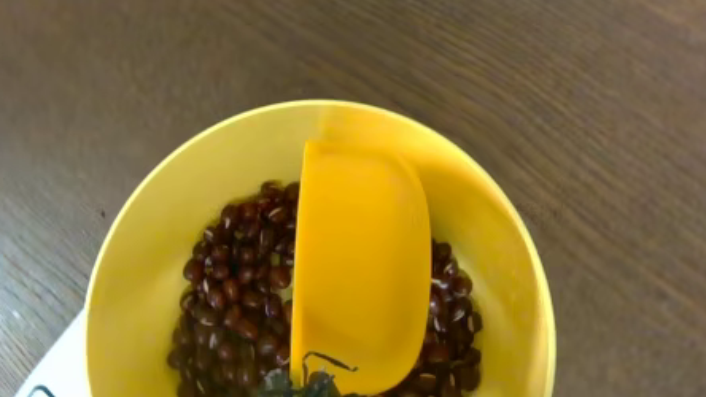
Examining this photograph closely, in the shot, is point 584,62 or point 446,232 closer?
point 446,232

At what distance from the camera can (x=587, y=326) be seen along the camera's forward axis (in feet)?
0.65

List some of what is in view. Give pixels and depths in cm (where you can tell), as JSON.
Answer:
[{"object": "bowl", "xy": [143, 256], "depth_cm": 15.6}, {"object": "yellow scoop", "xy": [360, 281]}]

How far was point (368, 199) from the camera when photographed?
132 millimetres

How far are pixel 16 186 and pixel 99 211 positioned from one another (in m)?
0.05

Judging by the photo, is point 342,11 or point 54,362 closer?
point 54,362

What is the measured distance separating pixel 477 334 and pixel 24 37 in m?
0.27

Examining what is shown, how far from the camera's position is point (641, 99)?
0.22 meters

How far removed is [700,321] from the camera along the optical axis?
0.19 meters

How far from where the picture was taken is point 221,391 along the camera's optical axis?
0.16 m

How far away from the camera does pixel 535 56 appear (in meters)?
0.23

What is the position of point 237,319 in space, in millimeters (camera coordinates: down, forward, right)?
(39, 161, -37)

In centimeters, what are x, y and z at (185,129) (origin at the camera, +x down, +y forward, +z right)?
(-3.3, 23.9, -8.0)

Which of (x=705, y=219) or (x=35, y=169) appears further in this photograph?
(x=35, y=169)

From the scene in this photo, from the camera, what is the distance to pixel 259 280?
0.551 ft

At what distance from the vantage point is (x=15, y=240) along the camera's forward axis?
23.7 centimetres

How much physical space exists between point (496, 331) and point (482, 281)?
0.051 feet

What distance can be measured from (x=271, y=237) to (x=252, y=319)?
0.090ft
